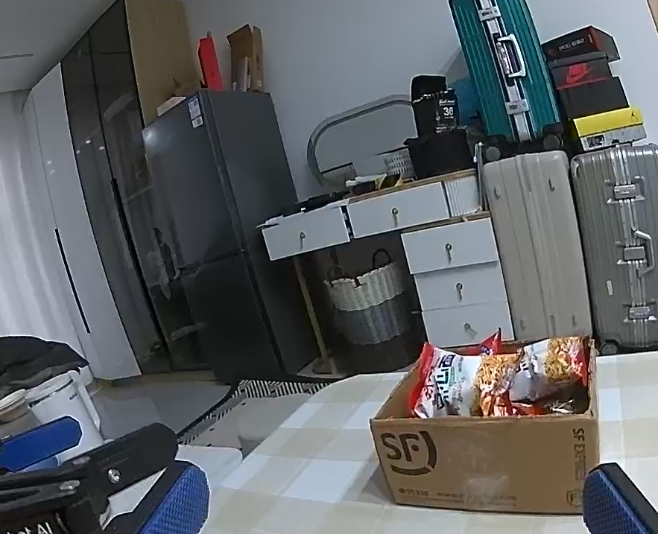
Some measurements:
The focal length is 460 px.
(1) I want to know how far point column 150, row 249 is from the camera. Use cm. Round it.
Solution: 254 cm
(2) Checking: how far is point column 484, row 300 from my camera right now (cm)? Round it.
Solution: 163 cm
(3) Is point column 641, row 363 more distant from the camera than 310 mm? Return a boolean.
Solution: True
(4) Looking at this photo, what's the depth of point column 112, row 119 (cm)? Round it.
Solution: 244 cm
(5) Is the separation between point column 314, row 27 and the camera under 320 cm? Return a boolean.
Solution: True
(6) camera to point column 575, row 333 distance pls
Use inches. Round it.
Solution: 58 in
